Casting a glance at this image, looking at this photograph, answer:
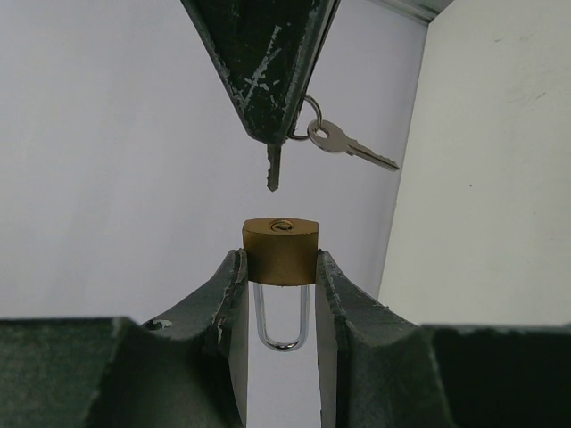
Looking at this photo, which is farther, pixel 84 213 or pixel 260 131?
pixel 84 213

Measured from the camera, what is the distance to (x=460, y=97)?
57.1cm

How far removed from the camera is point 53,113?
0.571 meters

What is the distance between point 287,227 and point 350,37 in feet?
2.319

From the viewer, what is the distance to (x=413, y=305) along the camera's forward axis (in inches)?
21.95

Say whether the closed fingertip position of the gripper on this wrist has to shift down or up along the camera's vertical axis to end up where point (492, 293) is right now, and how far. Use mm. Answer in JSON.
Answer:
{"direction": "down", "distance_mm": 74}

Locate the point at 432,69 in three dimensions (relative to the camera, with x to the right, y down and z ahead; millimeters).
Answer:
(286, -290, 679)

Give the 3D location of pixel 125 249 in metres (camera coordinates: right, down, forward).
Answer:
(-0.270, 0.053, 0.586)

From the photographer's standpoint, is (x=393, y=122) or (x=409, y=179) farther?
(x=393, y=122)

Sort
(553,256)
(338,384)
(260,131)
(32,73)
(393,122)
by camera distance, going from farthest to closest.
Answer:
(393,122), (32,73), (553,256), (260,131), (338,384)

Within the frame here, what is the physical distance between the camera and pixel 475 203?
48.3 cm

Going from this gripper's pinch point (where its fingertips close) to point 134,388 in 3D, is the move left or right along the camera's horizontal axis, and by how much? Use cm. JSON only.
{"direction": "left", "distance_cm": 1.7}

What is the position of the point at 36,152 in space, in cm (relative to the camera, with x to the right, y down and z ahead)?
(-40.5, -10.5, 56.1)

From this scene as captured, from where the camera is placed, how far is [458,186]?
52.7cm

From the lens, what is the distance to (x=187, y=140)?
62.4 centimetres

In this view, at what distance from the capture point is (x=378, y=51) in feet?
2.407

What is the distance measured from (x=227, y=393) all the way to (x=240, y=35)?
9.4cm

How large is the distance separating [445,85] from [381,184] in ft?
0.698

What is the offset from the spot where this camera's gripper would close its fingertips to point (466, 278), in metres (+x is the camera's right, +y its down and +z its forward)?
(0.242, 0.064, 0.318)

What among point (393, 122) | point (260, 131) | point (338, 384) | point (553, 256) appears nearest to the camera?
point (338, 384)

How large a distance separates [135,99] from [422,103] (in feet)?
1.759

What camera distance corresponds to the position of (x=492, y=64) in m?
0.518

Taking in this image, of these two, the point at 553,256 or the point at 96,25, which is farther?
the point at 96,25

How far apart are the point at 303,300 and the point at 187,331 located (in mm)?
90

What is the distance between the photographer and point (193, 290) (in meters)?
0.611

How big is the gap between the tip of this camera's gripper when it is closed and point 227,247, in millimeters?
494

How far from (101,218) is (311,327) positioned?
16.49 inches
